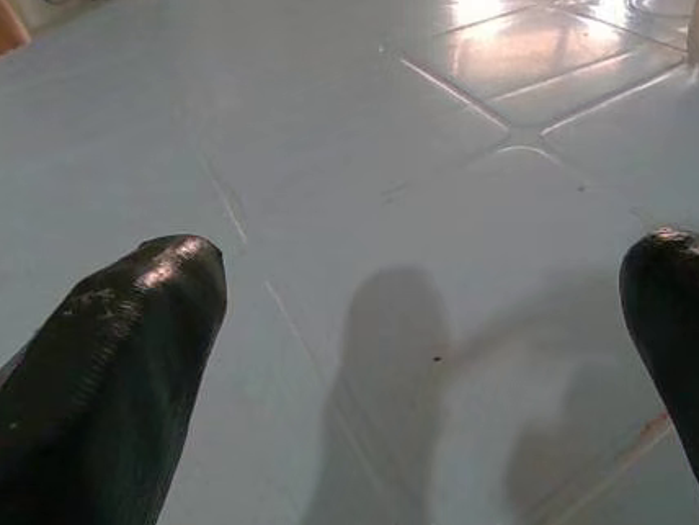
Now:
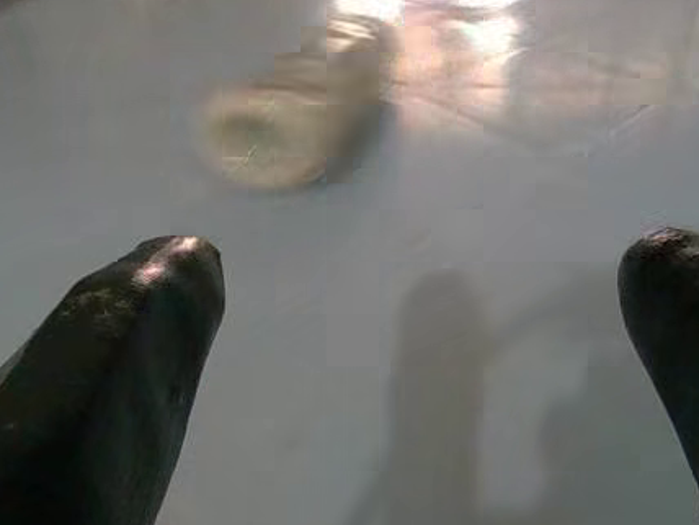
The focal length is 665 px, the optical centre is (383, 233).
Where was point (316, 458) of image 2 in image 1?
out of view
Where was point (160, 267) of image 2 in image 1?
on the gripper
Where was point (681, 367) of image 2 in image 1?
on the gripper
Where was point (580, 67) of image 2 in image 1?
out of view
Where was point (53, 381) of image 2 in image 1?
on the gripper
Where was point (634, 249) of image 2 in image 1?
on the gripper
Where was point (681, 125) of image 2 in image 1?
out of view
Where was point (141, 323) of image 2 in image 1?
on the gripper
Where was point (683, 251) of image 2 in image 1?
on the gripper
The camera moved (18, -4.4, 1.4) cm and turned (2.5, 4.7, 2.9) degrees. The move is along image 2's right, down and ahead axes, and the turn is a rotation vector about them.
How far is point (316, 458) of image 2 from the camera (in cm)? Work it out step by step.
Same point in image 1: out of view, so can't triangulate
Depth ~ 16.8 cm
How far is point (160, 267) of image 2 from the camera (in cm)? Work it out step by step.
Same point in image 1: it moves with the camera, so can't triangulate
Depth ~ 8.7 cm
